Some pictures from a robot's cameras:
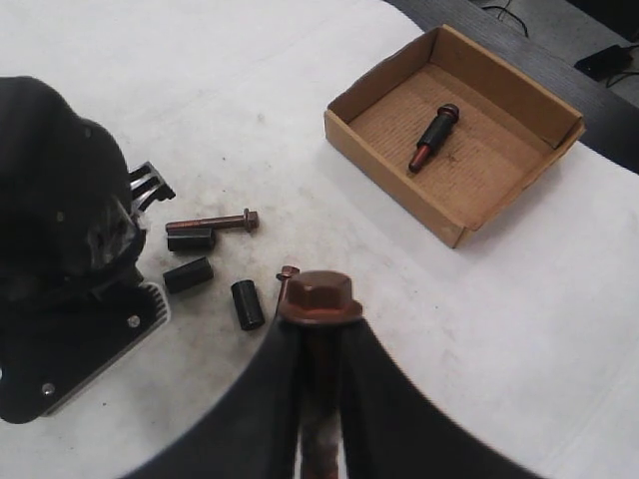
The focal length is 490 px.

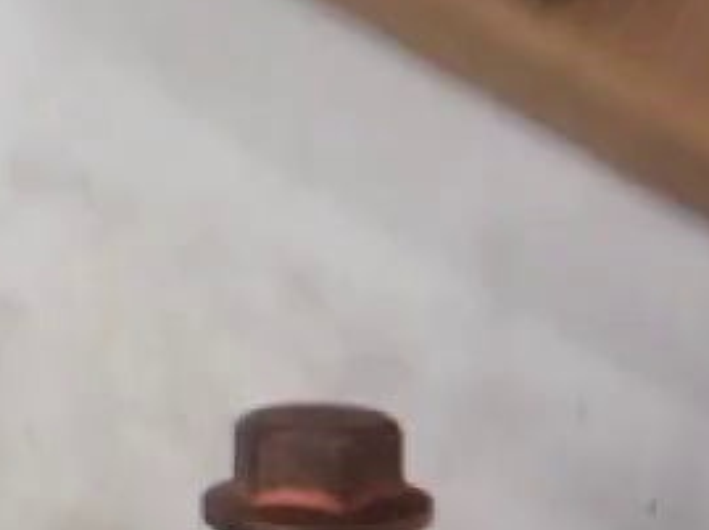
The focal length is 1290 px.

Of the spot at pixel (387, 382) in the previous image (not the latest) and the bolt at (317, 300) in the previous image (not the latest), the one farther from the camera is the bolt at (317, 300) in the previous image (not the latest).
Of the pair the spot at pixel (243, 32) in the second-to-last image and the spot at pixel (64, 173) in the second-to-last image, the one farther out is the spot at pixel (243, 32) in the second-to-last image.
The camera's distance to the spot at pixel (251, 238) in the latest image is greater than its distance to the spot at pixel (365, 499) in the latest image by 8.8 centimetres.
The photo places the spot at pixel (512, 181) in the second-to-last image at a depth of 42.5 centimetres.
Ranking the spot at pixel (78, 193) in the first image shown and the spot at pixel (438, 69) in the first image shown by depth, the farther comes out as the spot at pixel (438, 69) in the first image shown.
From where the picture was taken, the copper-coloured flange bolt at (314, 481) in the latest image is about 10.3 centimetres away.
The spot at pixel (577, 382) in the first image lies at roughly 35.0 centimetres from the camera.
